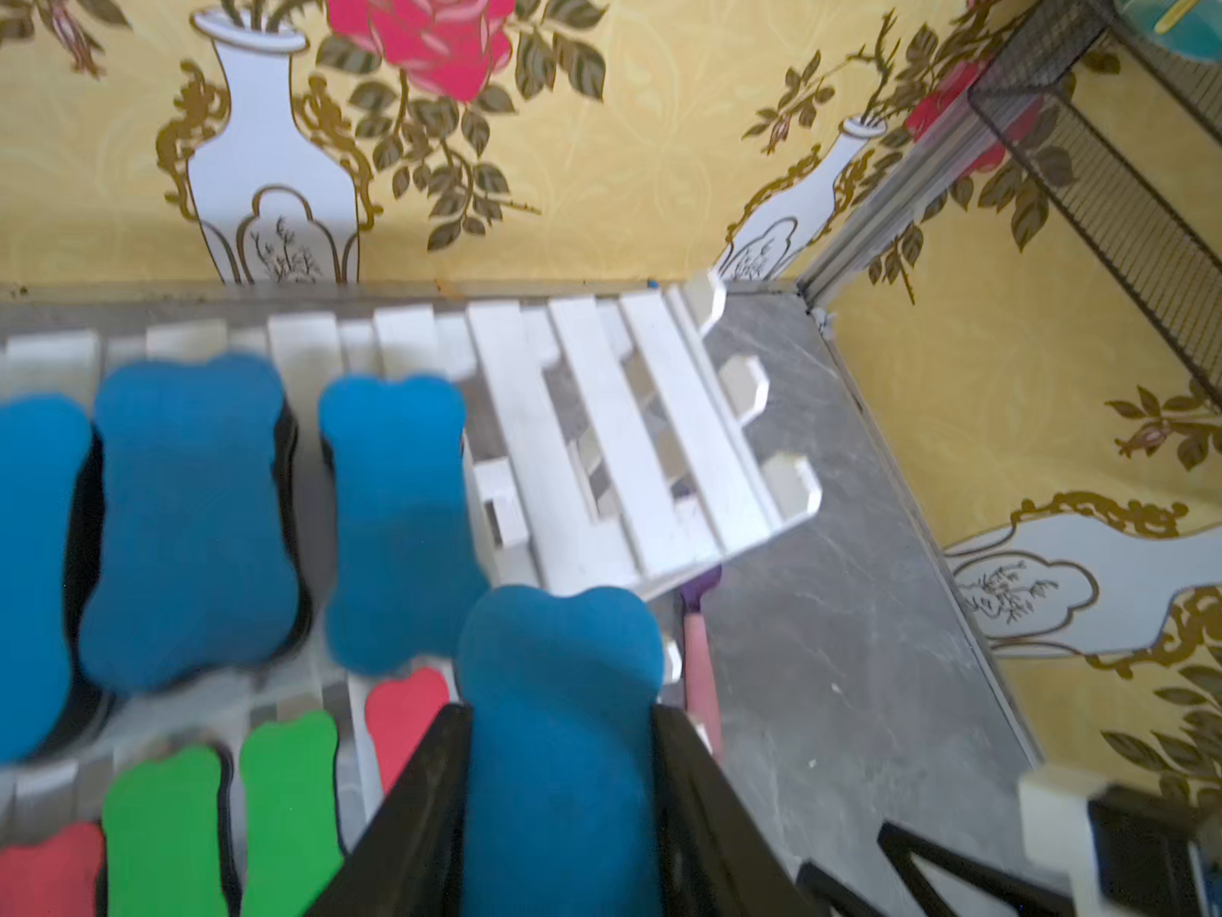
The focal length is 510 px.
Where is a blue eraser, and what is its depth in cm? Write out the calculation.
Pixel: (413, 581)
Edge pixels: (400, 381), (407, 661)
Apparent span = sqrt((407 - 400)^2 + (661 - 381)^2) = 280 px
Physical span: about 6.7 cm
Distance = focal length * physical span / apparent span = 510 * 6.7 / 280 = 12.2 cm
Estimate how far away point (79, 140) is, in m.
0.356
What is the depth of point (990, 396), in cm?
56.1
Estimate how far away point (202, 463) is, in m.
0.115
